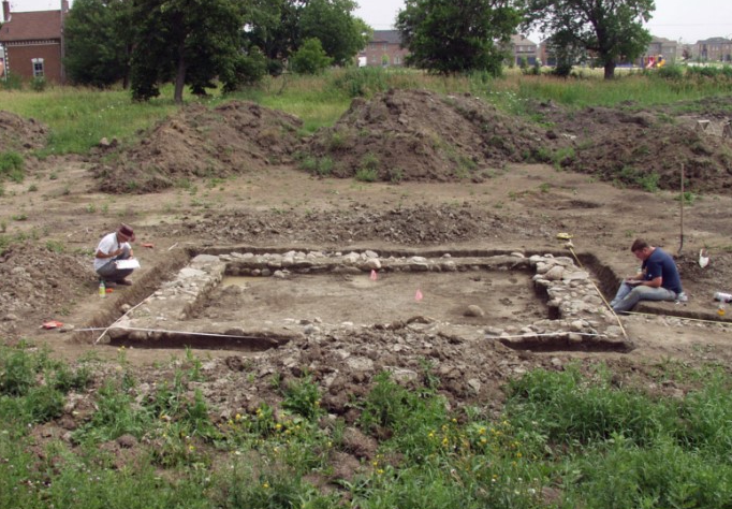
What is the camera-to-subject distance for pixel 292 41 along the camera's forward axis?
169ft

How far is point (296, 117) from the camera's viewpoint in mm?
24190

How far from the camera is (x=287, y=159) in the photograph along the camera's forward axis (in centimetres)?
2053

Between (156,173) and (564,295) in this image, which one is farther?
(156,173)

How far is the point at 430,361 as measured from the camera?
6.60 m

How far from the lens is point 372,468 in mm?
4903

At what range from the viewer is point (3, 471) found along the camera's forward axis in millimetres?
4186

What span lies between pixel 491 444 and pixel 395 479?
0.78m

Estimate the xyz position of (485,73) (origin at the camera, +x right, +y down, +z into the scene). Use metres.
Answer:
(5.21, -7.87, 32.35)

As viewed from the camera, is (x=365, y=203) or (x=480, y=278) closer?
(x=480, y=278)

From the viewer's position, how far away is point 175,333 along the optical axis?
8280 millimetres

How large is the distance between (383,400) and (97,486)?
2349 millimetres

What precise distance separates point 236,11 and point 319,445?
79.9ft

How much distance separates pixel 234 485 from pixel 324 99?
89.1 feet

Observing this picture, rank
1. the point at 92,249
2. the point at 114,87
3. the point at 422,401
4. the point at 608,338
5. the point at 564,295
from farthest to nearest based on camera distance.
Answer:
1. the point at 114,87
2. the point at 92,249
3. the point at 564,295
4. the point at 608,338
5. the point at 422,401

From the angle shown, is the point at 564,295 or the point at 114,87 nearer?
the point at 564,295

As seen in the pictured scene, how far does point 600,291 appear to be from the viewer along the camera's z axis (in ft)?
34.3

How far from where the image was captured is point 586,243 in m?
12.6

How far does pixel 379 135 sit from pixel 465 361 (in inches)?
535

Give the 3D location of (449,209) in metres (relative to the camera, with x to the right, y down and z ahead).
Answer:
(1.55, -0.83, 13.76)

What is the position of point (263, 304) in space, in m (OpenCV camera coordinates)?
(-1.40, 0.68, 10.02)

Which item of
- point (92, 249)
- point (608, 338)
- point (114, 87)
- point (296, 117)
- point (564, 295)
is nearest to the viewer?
point (608, 338)

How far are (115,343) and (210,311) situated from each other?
1.69 meters
